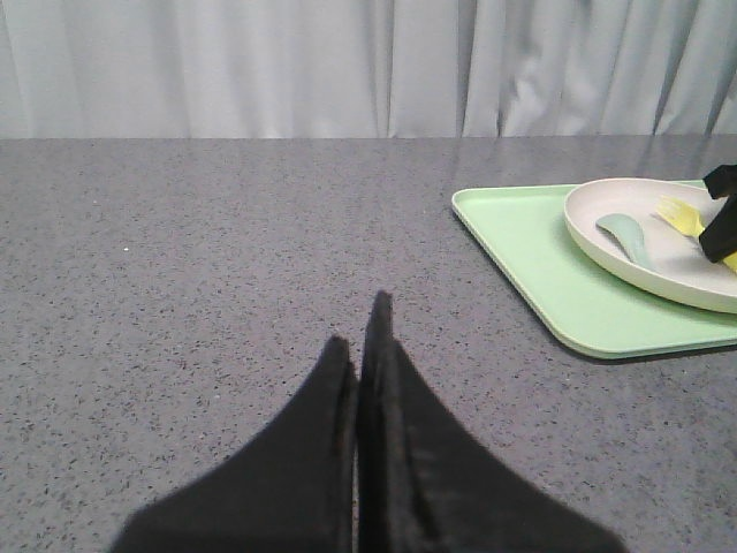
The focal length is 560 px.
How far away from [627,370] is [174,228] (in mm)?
387

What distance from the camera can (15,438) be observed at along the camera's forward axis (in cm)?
30.3

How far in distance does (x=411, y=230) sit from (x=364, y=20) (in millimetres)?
312

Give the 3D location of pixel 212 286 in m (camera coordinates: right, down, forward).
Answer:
(-0.122, 0.027, 0.439)

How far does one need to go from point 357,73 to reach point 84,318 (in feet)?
1.544

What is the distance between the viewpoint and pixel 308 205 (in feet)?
1.882

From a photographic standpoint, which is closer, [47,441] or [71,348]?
[47,441]

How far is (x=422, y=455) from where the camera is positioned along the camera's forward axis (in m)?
0.075

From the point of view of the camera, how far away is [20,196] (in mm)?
549

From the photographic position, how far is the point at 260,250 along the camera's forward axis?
0.490m

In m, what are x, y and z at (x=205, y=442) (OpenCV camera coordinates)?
(-0.089, 0.104, 0.308)

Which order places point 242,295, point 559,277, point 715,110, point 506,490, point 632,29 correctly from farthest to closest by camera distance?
point 715,110
point 632,29
point 559,277
point 242,295
point 506,490

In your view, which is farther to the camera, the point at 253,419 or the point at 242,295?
the point at 242,295

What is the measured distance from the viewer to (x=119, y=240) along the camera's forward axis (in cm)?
49.0

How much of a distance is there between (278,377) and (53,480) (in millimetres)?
128

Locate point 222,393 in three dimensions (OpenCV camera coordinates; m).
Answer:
(-0.088, 0.086, 0.341)

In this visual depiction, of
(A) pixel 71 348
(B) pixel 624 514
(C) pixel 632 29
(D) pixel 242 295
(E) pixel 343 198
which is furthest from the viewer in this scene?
(C) pixel 632 29

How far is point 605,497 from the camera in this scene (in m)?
0.295

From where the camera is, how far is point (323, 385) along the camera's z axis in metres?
0.099

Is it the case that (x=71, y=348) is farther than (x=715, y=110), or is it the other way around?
(x=715, y=110)

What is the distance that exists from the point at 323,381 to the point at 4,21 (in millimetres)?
698

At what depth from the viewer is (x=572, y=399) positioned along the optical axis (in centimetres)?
35.6

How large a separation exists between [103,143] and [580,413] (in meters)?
0.608
